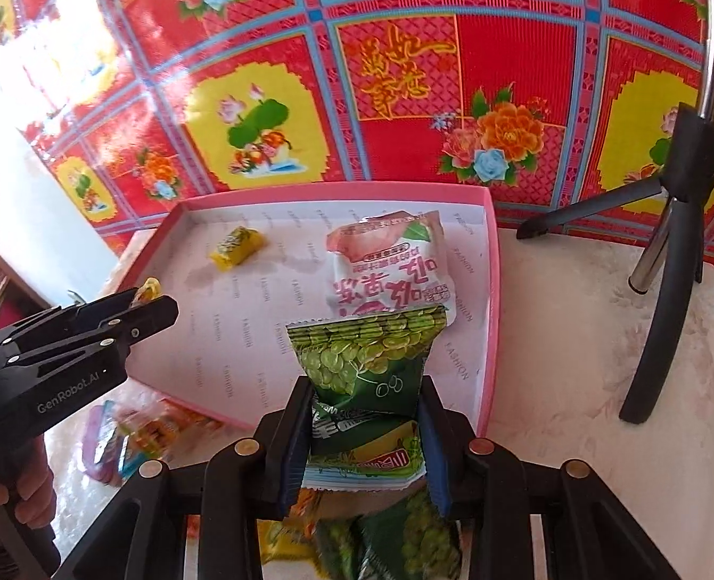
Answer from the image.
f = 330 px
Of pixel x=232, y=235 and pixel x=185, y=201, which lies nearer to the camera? pixel x=232, y=235
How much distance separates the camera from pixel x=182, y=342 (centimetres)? 21.4
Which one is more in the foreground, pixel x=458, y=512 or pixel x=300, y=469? pixel x=458, y=512
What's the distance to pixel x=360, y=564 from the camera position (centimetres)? 9.1
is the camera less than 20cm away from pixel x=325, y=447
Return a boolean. true
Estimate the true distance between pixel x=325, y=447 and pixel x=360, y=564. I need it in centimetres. 5.4
